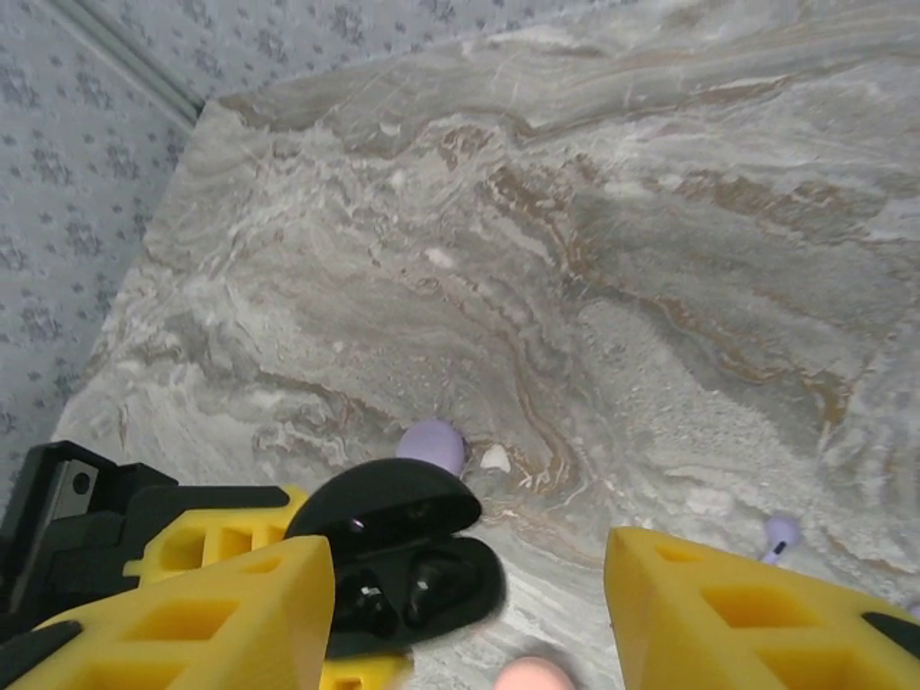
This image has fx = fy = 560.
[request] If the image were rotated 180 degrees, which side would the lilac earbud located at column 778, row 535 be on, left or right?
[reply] left
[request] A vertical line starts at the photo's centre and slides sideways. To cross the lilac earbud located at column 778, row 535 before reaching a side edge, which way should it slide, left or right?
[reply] right
